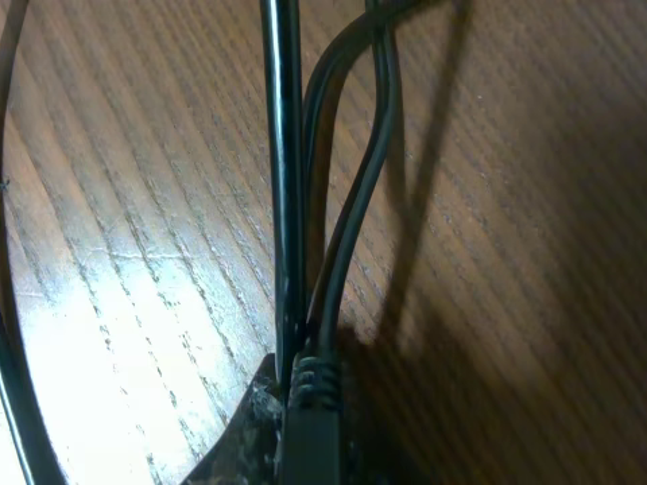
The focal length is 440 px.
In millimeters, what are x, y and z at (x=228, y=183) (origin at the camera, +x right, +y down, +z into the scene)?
(-24, -15, 108)

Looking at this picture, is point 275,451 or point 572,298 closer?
point 275,451

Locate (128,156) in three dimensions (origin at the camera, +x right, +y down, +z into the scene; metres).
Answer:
(-0.051, -0.022, 0.110)

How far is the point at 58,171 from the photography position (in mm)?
111

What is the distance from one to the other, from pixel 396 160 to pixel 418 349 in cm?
4.5

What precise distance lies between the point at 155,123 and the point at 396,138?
62mm

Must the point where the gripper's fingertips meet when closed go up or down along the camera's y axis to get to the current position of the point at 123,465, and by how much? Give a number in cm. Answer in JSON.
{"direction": "down", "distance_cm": 1.9}

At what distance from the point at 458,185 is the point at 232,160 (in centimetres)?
5.5

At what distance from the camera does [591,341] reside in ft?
0.33

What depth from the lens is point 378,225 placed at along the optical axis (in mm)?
105

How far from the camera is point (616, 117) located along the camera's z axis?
0.10 metres

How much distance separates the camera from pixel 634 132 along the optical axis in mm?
105

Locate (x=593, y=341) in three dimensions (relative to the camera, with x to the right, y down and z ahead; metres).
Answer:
(0.060, 0.022, 0.100)

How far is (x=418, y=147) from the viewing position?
0.11 m

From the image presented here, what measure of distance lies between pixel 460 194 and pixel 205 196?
0.203 feet

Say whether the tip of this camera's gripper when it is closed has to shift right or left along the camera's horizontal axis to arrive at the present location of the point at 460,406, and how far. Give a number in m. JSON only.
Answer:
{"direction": "right", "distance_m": 0.037}

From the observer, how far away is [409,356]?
0.333 feet

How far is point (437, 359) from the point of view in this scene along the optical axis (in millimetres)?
101

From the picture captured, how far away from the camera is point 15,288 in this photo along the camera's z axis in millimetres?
108

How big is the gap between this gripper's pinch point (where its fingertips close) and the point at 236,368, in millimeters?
18

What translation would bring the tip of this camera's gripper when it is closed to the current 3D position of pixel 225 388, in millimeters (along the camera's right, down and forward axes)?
(-17, 0, 8)

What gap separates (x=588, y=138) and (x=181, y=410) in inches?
4.55

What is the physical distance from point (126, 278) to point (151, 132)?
3.8cm
